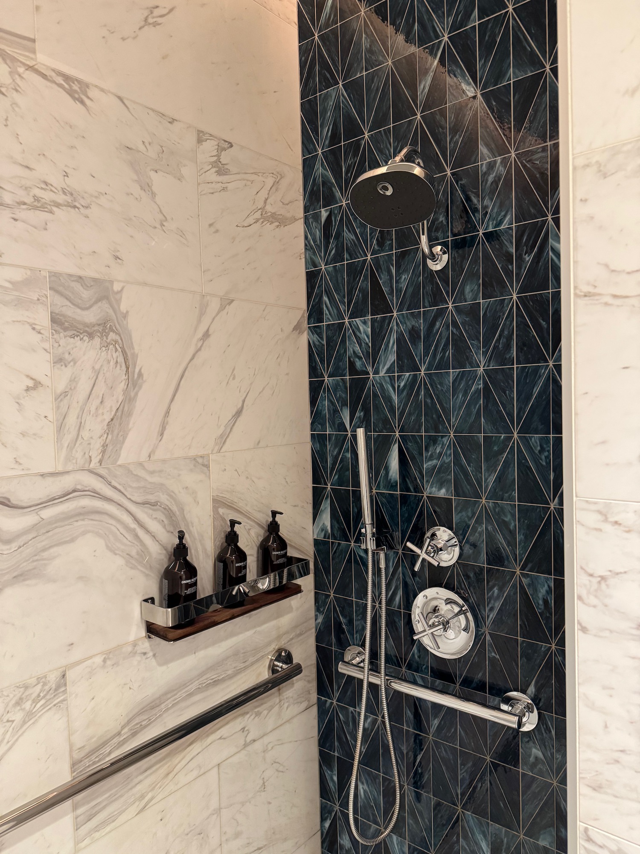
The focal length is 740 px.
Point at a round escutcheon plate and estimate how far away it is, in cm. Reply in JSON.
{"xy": [443, 622], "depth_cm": 157.1}
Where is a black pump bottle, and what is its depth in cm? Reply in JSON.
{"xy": [179, 579], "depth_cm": 144.5}
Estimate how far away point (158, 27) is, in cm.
146.1
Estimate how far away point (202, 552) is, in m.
1.558
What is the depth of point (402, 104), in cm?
162.7
